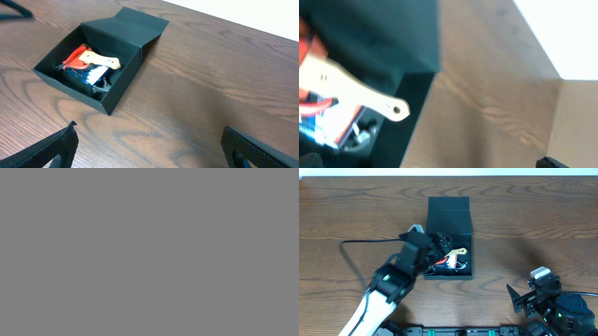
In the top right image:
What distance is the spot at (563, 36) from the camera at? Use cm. 73.3
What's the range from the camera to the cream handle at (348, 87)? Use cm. 23.1
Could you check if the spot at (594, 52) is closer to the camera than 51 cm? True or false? False.
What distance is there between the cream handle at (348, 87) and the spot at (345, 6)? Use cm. 8.4
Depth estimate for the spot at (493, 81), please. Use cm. 56.7
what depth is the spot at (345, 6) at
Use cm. 21.7
